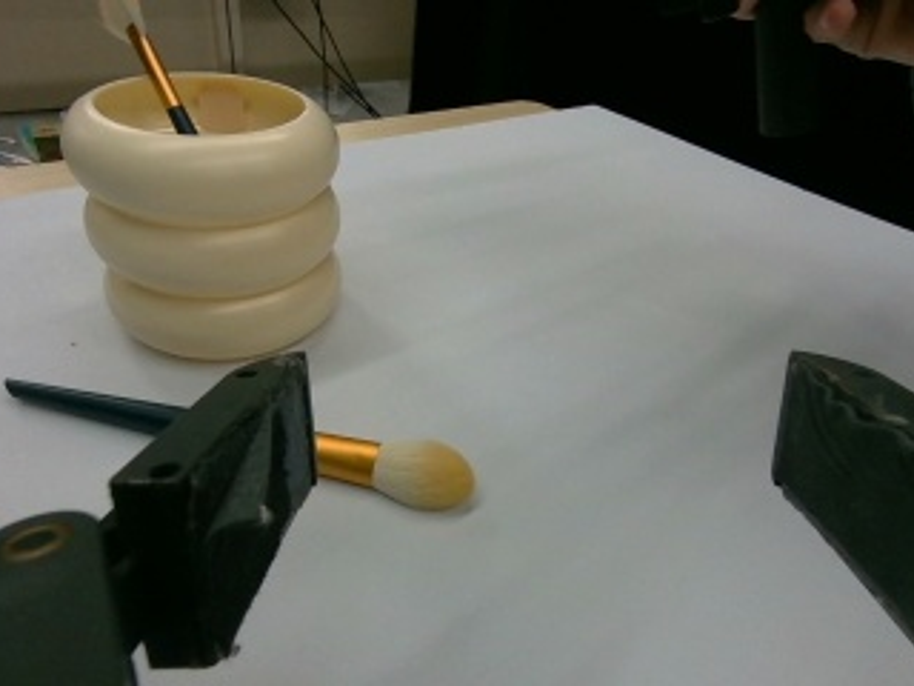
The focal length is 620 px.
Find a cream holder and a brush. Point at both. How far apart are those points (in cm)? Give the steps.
Cream holder: at (212, 212), depth ≈ 22.4 cm
Brush: at (415, 470), depth ≈ 21.5 cm
Difference across the image ≈ 11.8 cm
Depth difference = 22.4 - 21.5 = 0.9 cm
Total distance = sqrt(difference across the image^2 + depth difference^2) = sqrt(11.8^2 + 0.9^2) = 11.8 cm
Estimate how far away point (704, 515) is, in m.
0.237
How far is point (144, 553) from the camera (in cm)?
6.4
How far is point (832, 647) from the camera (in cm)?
19.9
